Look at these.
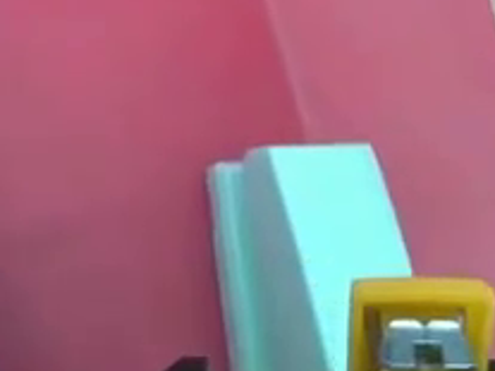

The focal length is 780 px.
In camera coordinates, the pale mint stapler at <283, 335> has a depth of 6.7 in.
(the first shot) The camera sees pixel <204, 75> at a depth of 8.1 in.
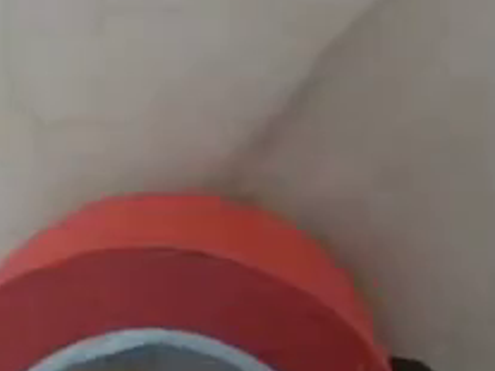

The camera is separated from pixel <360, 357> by 3.1 in.
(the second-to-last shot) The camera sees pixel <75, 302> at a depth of 7.2 in.
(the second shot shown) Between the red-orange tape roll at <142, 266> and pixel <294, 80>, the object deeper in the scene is pixel <294, 80>.
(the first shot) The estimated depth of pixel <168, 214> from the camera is 7.7 in.
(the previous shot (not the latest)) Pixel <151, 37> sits 7.9 in from the camera.
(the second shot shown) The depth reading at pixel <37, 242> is 3.5 in.
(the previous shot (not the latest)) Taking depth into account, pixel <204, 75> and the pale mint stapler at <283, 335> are 2.9 in apart.
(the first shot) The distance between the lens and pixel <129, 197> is 7.5 in.
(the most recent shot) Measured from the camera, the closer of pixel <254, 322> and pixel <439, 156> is pixel <254, 322>.
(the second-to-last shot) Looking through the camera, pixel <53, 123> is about 7.4 in away.
